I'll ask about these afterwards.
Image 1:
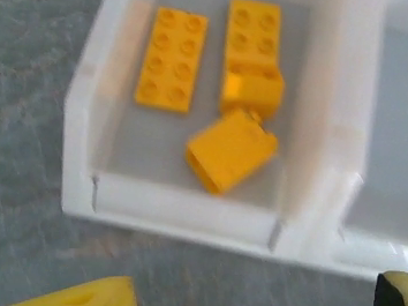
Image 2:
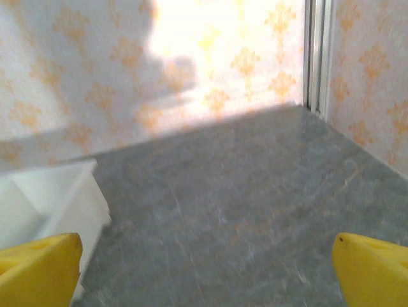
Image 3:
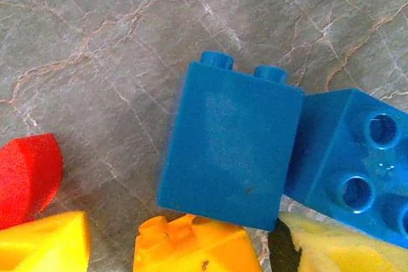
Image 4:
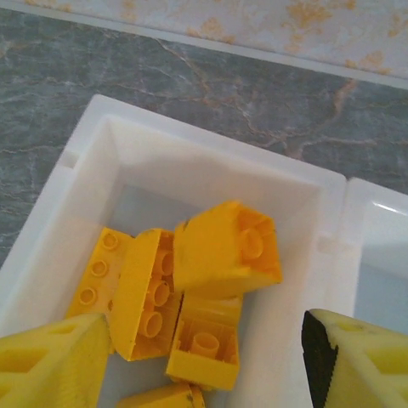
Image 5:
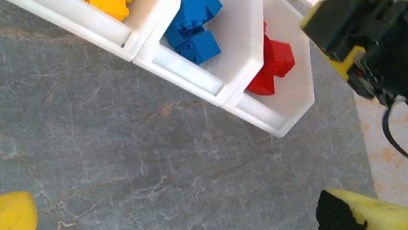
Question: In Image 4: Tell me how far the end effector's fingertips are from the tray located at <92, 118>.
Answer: Around 4.0 in

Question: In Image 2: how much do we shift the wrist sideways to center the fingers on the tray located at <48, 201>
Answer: Left by 8.2 in

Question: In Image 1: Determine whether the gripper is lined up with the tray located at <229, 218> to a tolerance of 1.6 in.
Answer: No

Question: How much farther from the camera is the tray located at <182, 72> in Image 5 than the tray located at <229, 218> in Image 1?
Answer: 3.1 in

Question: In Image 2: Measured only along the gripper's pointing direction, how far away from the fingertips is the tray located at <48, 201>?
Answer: Around 7.6 in

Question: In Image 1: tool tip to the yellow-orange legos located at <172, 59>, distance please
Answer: Around 7.8 in

